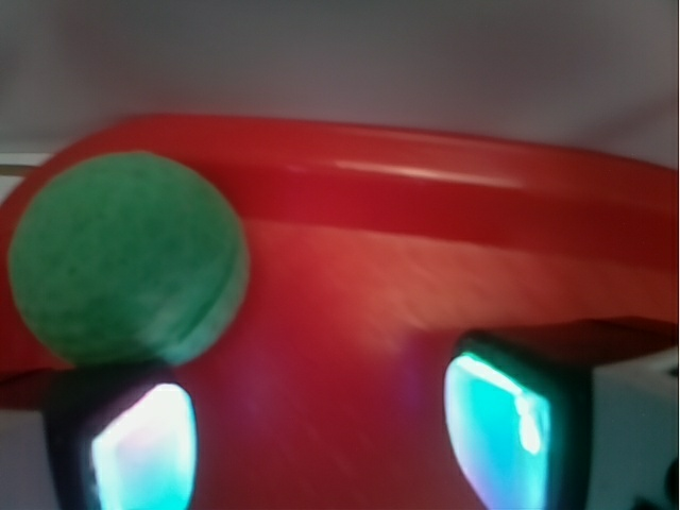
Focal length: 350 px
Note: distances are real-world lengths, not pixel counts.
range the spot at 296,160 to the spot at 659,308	3.9 in
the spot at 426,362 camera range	3.2 in
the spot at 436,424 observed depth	3.1 in
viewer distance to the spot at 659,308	3.2 in
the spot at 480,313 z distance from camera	3.3 in
